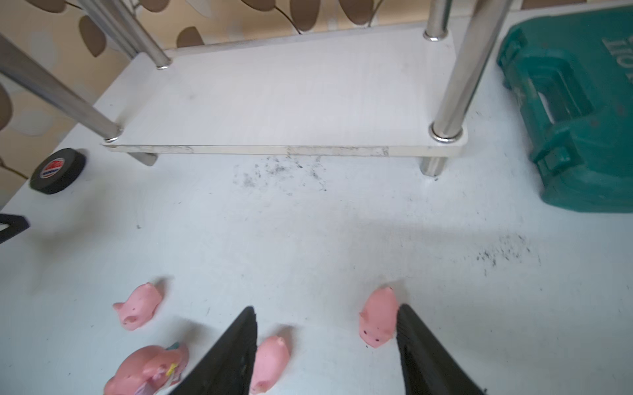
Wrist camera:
- If a cursor moved straight across the picture from right to left, would it pass the rounded pink toy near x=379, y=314 before the piglet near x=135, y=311?
= yes
- Which side of the piglet is the midpoint between the rounded pink toy and the piglet, right or left?
= right
